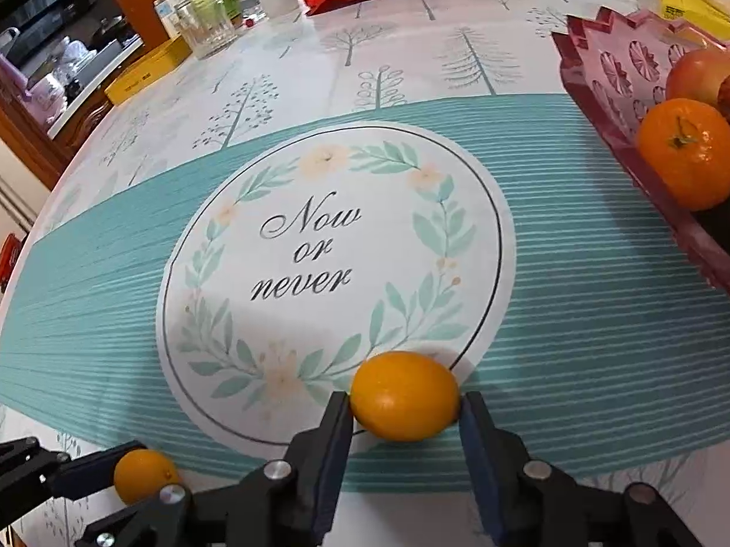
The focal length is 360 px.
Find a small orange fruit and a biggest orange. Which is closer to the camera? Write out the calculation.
Small orange fruit: pixel (405, 397), depth ≈ 10.7 cm
Biggest orange: pixel (687, 142), depth ≈ 8.4 cm
Comparison: 8.4 < 10.7
Closer: biggest orange
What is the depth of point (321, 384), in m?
0.142
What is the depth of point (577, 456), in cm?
11.2
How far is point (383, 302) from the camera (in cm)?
15.3
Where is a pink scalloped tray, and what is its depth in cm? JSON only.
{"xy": [618, 60], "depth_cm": 14.0}
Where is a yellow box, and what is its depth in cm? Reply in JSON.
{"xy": [173, 52], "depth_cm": 41.1}
